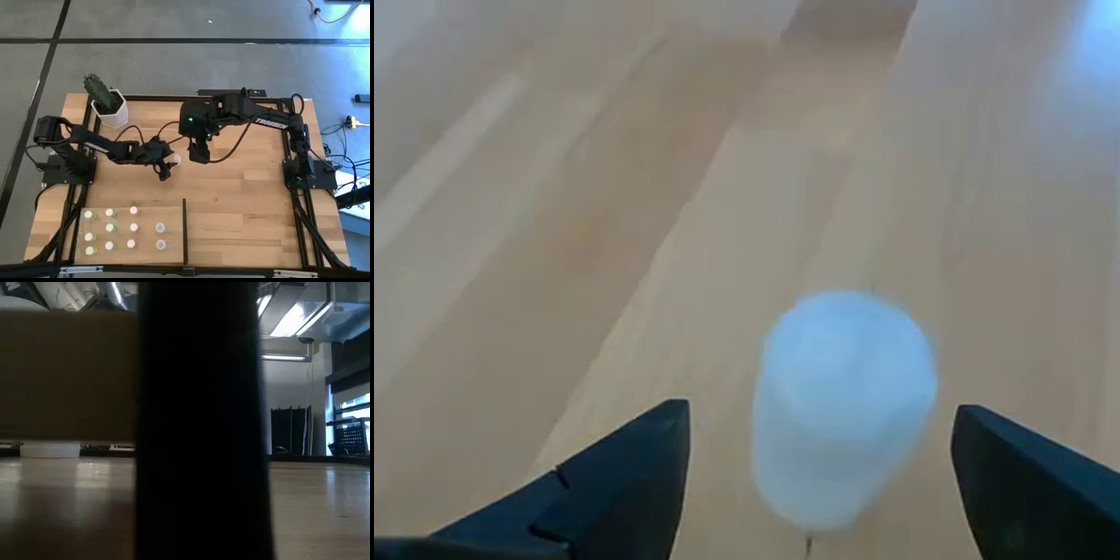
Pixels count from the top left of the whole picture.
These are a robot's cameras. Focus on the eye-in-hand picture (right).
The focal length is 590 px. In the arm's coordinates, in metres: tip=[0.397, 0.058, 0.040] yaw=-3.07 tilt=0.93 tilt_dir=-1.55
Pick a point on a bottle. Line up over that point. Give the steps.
Bottle: at (842, 406)
Where the gripper would land: (824, 432)
Gap right in the image ≈ 0.002 m
Gap up in the image ≈ 0.002 m
Image right, in the arm's axes = (cos(yaw), sin(yaw)) = (cos(-3.07), sin(-3.07)) = (-0.997, -0.072)
Image up, in the arm's axes = (-sin(yaw), cos(yaw)) = (0.072, -0.997)
Move = gap right * image right + gap up * image up = 0.002 * (-0.997, -0.072) + 0.002 * (0.072, -0.997) = (-0.002, -0.002) m
Target = tip + move = (0.397, 0.058) + (-0.002, -0.002) = (0.395, 0.056) m
Length of the move = sqrt((-0.002)^2 + (-0.002)^2) = 0.003 m
Lined up before moving (within 0.02 m)? 0.003 < 0.02, so yes
